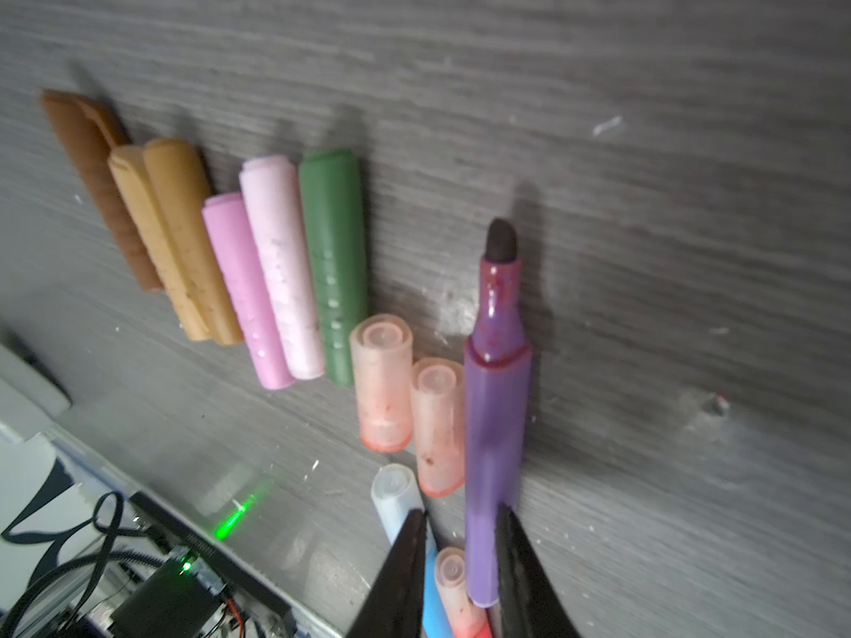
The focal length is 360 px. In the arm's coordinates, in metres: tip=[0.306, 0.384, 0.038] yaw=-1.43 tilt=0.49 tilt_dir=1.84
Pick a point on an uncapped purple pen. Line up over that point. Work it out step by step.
Uncapped purple pen: at (495, 431)
Spot straight below the gripper: (470, 506)
Error right in the picture ~ 0.006 m
Error up in the picture ~ 0.029 m
Picture right, in the arm's axes = (cos(yaw), sin(yaw)) = (cos(-1.43), sin(-1.43)) = (0.140, -0.990)
Picture up, in the arm's axes = (-sin(yaw), cos(yaw)) = (0.990, 0.140)
Move = error right * picture right + error up * picture up = 0.006 * (0.140, -0.990) + 0.029 * (0.990, 0.140) = (0.030, -0.002) m
Goal = tip + move = (0.306, 0.384) + (0.030, -0.002) = (0.336, 0.382) m
Distance to move = sqrt(0.030**2 + (-0.002)**2) = 0.030 m
Lined up before the move (within 0.02 m)? 0.030 >= 0.02, so no
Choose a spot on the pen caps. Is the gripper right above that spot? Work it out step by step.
Pen caps: at (276, 264)
Spot straight below the gripper: (470, 506)
Error right in the picture ~ -0.053 m
Error up in the picture ~ 0.058 m
Picture right, in the arm's axes = (cos(yaw), sin(yaw)) = (cos(-1.43), sin(-1.43)) = (0.140, -0.990)
Picture up, in the arm's axes = (-sin(yaw), cos(yaw)) = (0.990, 0.140)
Move = error right * picture right + error up * picture up = -0.053 * (0.140, -0.990) + 0.058 * (0.990, 0.140) = (0.050, 0.061) m
Goal = tip + move = (0.306, 0.384) + (0.050, 0.061) = (0.356, 0.445) m
Distance to move = sqrt(0.050**2 + 0.061**2) = 0.079 m
Lined up (within 0.02 m)? 0.079 >= 0.02, so no
